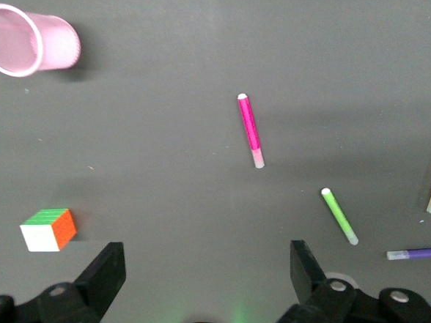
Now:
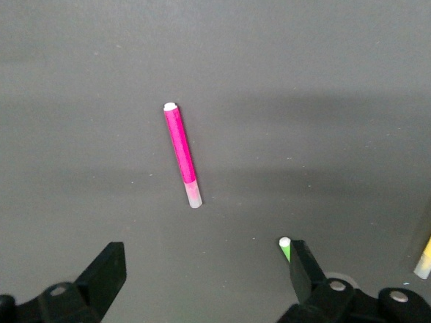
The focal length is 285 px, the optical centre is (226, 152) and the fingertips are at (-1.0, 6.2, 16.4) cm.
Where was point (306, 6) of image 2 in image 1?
[331, 22]
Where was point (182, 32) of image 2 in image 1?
[249, 46]
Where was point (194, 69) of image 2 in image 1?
[258, 70]
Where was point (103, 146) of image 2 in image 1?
[194, 129]
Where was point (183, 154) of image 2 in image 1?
[251, 129]
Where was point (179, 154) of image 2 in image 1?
[248, 129]
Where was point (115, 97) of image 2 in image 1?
[204, 93]
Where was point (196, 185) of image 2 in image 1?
[260, 152]
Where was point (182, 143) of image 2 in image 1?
[250, 121]
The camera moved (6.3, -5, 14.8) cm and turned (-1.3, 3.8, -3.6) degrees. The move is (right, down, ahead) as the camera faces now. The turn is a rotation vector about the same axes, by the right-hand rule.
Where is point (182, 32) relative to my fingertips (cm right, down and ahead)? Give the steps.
Match in image 1: (249, 46)
Lens distortion: small
With the camera's turn undone = (249, 46) rotated by (1.3, -3.8, 3.6) degrees = (237, 40)
Disparity in x = 237 - 182 = 55 px
Pixels from centre = 237 - 226 = 11 px
Depth = (focal length * move right - pixels from centre * move ahead) / disparity = (285 * 6.3 - 11 * 14.8) / 55 = (1795.5 - 162.8) / 55 = 1632.7 / 55 = 29.7 cm
Right of the camera = (x - centre x) * depth / focal length = (182 - 226) * 29.7 / 285 = -4.6 cm
Down from the camera = (y - centre y) * depth / focal length = (32 - 152) * 29.7 / 285 = -12.5 cm
From the fingertips = (right, down, depth) - fingertips = (-4.6, -12.5, 29.7) - (-1.0, 6.2, 16.4) = (-3.6, -18.7, 13.3) cm
Between the fingers? no
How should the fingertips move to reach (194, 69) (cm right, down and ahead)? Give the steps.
Match in image 1: (258, 70)
Lens distortion: small
With the camera's turn undone = (258, 70) rotated by (1.3, -3.8, 3.6) degrees = (244, 65)
Disparity in x = 244 - 194 = 50 px
Pixels from centre = 244 - 226 = 18 px
Depth = (focal length * move right - pixels from centre * move ahead) / disparity = (285 * 6.3 - 18 * 14.8) / 50 = (1795.5 - 266.4) / 50 = 1529.1 / 50 = 30.6 cm
Right of the camera = (x - centre x) * depth / focal length = (194 - 226) * 30.6 / 285 = -3.4 cm
Down from the camera = (y - centre y) * depth / focal length = (69 - 152) * 30.6 / 285 = -8.9 cm
From the fingertips = (right, down, depth) - fingertips = (-3.4, -8.9, 30.6) - (-1.0, 6.2, 16.4) = (-2.4, -15.1, 14.2) cm
Between the fingers? no
